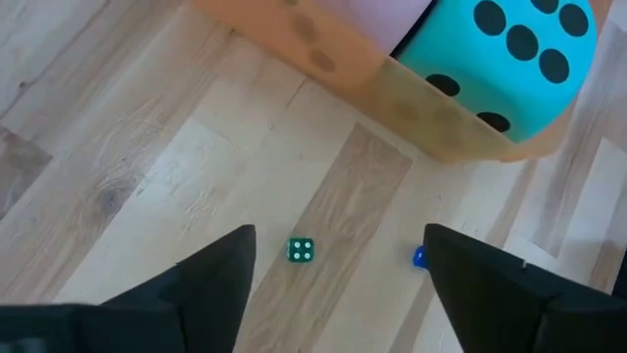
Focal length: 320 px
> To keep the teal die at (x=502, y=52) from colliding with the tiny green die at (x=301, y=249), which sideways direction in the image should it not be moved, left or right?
left
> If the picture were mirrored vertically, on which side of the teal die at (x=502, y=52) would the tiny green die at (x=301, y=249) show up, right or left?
left
